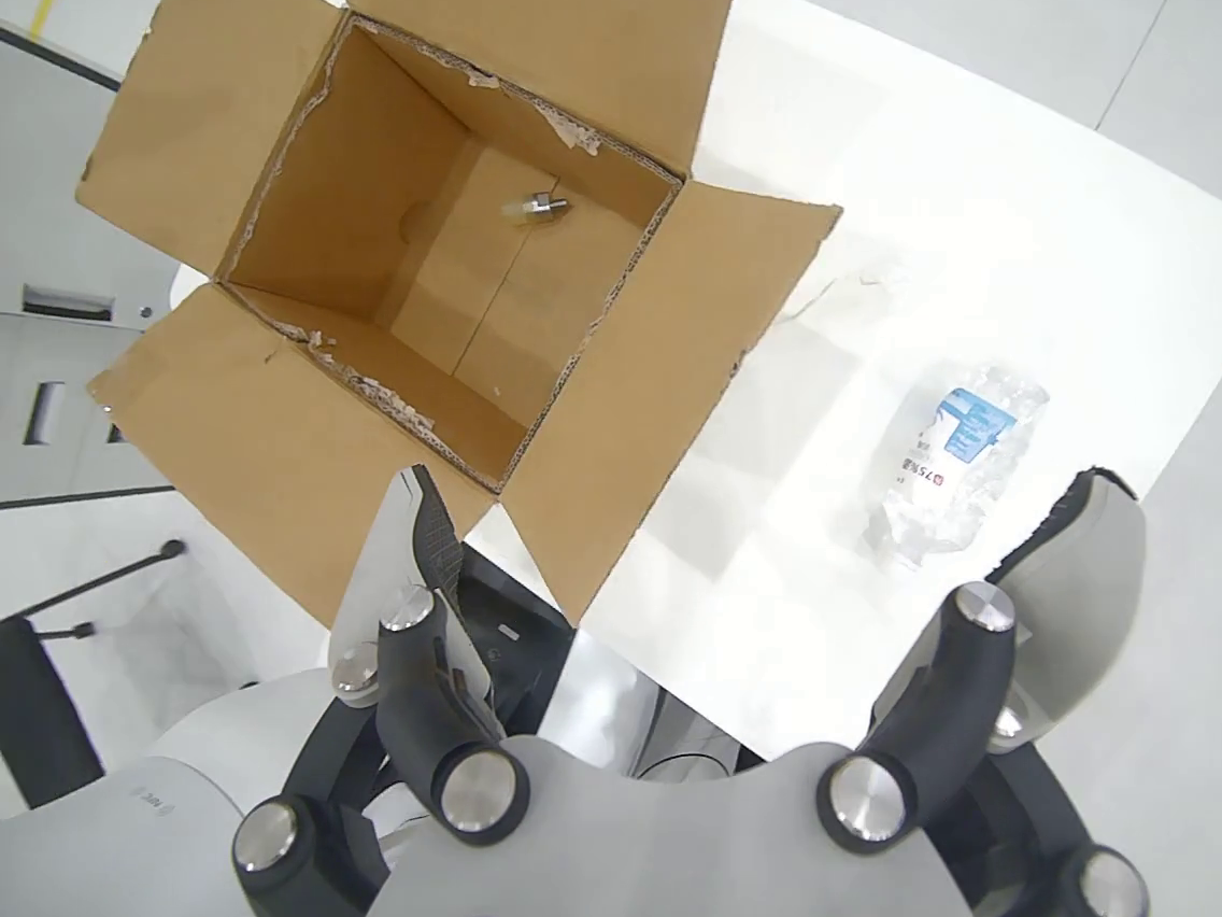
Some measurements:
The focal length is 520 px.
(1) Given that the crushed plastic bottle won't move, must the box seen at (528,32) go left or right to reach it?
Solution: Right
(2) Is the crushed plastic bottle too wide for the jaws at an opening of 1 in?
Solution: Yes
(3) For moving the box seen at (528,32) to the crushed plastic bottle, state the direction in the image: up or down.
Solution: Down
